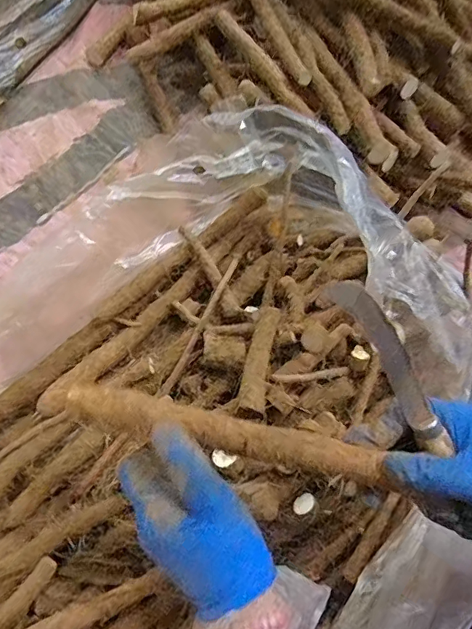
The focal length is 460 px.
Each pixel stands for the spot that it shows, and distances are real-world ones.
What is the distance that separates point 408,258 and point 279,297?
0.133 meters

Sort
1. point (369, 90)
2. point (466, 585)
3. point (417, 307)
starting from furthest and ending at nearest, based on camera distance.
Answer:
point (369, 90), point (417, 307), point (466, 585)

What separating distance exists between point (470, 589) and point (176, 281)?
0.381 meters

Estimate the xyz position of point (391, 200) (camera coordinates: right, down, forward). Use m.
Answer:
(0.169, -0.124, 0.501)

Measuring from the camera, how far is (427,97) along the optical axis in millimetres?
511

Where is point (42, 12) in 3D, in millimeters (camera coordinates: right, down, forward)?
(-274, -427, 655)

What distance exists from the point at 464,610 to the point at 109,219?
54.2 cm

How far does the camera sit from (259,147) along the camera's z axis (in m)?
0.479

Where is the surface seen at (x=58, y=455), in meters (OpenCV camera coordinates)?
(-0.179, 0.141, 0.466)

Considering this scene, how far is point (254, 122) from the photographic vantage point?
0.478 meters

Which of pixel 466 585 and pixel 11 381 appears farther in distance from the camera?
pixel 11 381

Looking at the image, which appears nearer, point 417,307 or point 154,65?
point 417,307

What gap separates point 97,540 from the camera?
44.1 cm

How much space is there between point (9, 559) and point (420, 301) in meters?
0.469

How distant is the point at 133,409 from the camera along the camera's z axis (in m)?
0.301

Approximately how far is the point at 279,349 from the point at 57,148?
433mm

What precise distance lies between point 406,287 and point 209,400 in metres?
0.222

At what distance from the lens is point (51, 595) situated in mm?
434

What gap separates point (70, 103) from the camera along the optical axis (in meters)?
0.656

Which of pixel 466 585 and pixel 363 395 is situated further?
pixel 363 395

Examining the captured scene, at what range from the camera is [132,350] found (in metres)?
0.503

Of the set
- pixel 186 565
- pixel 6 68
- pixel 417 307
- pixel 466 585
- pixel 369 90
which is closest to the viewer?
pixel 186 565

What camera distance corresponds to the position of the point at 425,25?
1.631 feet
